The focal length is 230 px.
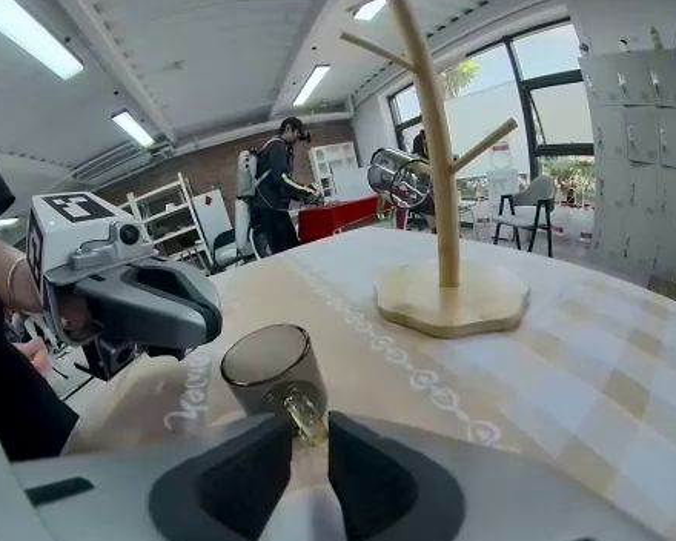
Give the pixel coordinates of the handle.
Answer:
[304,415]

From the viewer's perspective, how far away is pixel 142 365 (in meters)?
0.209

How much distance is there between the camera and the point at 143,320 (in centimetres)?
11.0

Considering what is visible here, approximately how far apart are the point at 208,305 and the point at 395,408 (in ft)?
0.449

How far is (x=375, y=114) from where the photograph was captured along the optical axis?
4.277 meters

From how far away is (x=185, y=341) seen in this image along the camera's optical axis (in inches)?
4.66

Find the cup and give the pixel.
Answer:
(269, 363)

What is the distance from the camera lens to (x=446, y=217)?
0.680 feet

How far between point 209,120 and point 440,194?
4722 millimetres

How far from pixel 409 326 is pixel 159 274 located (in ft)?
0.716

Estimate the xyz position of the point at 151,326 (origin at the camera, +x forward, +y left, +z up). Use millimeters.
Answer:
(111, 113, -32)

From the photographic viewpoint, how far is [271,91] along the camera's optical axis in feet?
10.787

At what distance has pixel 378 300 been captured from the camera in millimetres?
236

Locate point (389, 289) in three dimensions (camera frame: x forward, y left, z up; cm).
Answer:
(25.5, -5.7, -2.1)

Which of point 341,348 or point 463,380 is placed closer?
point 463,380

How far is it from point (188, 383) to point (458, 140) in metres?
4.409

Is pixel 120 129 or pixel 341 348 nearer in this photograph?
pixel 341 348

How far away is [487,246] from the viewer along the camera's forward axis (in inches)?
13.95
